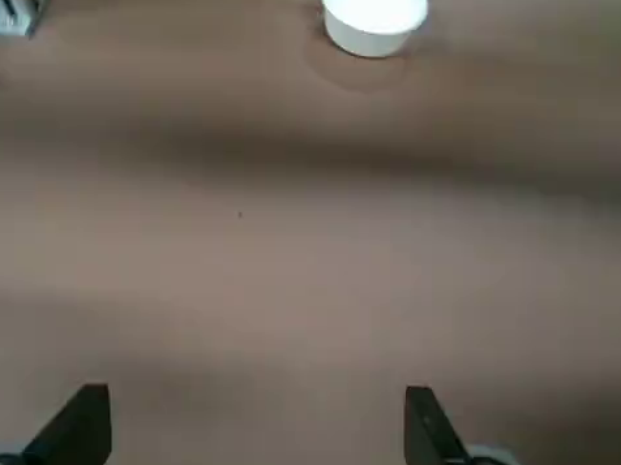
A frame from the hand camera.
Which is the closer of the two, the surface at (198, 265) or the surface at (491, 184)?
Answer:
The surface at (198, 265) is closest.
Which is the closer of the two, the surface at (548, 364) or the surface at (245, 457)?
Answer:
The surface at (245, 457) is closest.
Along the viewing direction, how far away is the surface at (45, 296)?
Answer:
Estimated at 0.405 m.
the surface at (392, 360) further than 0.6 m from cam
Answer:
No.
I'm wondering how far the surface at (548, 364) is from the surface at (45, 296).
Answer:
About 0.419 m.
Compute the depth of the surface at (204, 345) in camera coordinates.
Answer:
Around 0.401 m.
